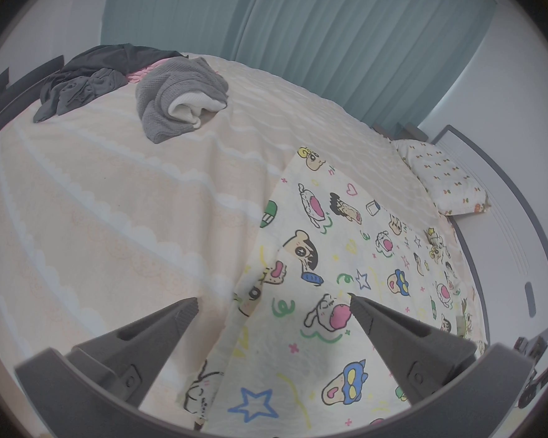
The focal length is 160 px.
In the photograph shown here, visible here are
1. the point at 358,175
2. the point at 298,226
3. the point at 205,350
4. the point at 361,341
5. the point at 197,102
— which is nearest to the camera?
the point at 205,350

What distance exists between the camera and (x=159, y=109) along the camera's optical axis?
16.7 centimetres

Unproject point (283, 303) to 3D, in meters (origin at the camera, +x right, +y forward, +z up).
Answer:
(0.007, 0.114, -0.064)

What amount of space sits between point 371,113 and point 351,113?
18.4cm

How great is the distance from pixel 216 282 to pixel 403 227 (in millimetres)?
341

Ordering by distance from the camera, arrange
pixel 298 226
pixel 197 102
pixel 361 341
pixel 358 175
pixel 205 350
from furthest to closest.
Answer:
pixel 358 175
pixel 197 102
pixel 298 226
pixel 361 341
pixel 205 350

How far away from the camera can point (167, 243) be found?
0.114 metres

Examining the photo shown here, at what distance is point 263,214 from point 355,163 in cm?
31.5

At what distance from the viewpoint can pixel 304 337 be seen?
10.3 centimetres

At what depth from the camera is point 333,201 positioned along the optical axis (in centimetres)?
22.1

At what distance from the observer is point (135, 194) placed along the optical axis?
125 millimetres

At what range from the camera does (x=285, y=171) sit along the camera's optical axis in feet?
0.662

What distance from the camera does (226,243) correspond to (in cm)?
13.3

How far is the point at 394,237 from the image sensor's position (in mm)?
246

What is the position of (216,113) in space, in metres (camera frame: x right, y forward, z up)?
(-0.104, 0.253, 0.192)

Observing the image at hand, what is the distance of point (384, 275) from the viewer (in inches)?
7.26

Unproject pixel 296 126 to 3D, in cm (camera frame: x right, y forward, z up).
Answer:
(5.3, 34.7, 21.6)

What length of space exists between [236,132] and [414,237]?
393 mm

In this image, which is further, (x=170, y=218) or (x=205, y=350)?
(x=170, y=218)

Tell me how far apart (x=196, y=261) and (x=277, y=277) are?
65 millimetres

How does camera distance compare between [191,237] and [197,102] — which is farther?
[197,102]

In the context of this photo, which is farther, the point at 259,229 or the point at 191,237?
the point at 259,229

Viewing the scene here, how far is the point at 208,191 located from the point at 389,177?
1.725ft
